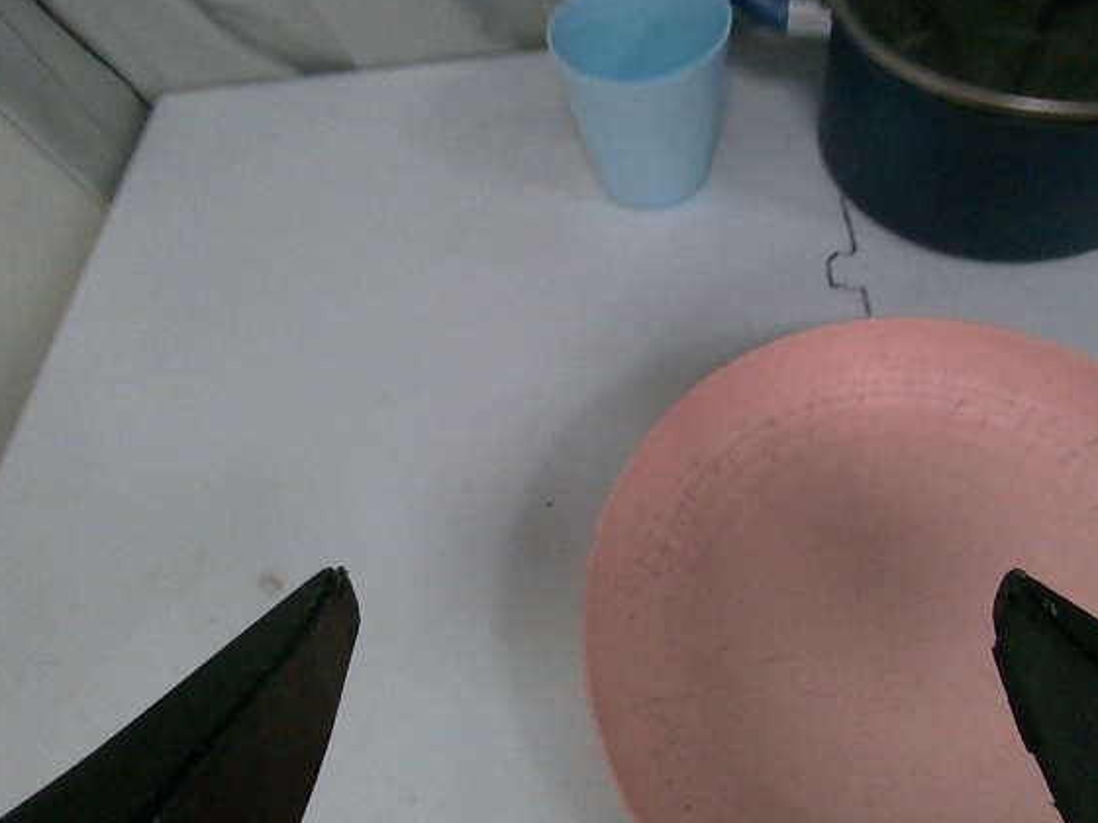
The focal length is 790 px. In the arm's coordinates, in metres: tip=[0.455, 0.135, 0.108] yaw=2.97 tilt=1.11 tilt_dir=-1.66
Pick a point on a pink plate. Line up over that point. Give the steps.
Pink plate: at (814, 528)
Going straight down, the gripper lands at: (691, 779)
Gap right in the picture ≈ 0.051 m
Gap up in the picture ≈ 0.086 m
Picture right, in the arm's axes = (cos(yaw), sin(yaw)) = (cos(2.97), sin(2.97)) = (-0.985, 0.171)
Picture up, in the arm's axes = (-sin(yaw), cos(yaw)) = (-0.171, -0.985)
Move = gap right * picture right + gap up * picture up = 0.051 * (-0.985, 0.171) + 0.086 * (-0.171, -0.985) = (-0.065, -0.076) m
Target = tip + move = (0.455, 0.135) + (-0.065, -0.076) = (0.390, 0.059) m
Distance to move = sqrt((-0.065)^2 + (-0.076)^2) = 0.100 m
Lined up already (within 0.02 m)? 0.100 >= 0.02, so no
